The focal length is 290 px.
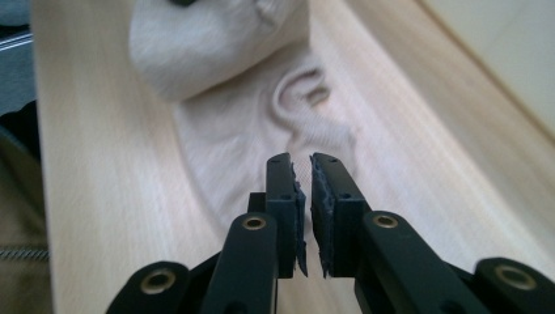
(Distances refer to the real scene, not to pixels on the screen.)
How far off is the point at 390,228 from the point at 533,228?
0.377 ft

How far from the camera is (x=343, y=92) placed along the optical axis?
16.1 cm

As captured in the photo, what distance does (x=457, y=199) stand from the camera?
0.134m

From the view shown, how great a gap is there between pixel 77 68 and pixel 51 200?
84 millimetres

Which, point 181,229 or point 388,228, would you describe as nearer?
point 388,228

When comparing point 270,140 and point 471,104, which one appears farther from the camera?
point 471,104

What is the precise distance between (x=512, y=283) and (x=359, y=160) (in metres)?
0.095

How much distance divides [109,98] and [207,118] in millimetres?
62

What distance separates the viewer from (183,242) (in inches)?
5.08

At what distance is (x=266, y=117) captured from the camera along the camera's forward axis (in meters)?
0.140

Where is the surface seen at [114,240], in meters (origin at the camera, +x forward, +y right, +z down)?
(0.130, -0.075, 0.038)

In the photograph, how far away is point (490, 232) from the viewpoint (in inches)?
5.02

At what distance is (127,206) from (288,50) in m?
0.120

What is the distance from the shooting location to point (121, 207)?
13.7 cm

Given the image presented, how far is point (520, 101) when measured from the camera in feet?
0.495

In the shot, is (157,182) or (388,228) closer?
(388,228)

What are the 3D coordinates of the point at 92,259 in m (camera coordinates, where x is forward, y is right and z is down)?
(0.127, -0.083, 0.046)

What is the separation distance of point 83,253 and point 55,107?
8.8 cm

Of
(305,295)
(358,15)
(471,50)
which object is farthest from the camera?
(358,15)

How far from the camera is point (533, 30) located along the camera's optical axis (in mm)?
130

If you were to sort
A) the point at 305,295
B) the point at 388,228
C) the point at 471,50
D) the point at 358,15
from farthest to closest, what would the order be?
the point at 358,15 → the point at 471,50 → the point at 305,295 → the point at 388,228

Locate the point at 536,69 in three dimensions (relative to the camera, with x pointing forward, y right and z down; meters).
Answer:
(0.136, 0.124, -0.042)

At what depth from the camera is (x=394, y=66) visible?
167 millimetres
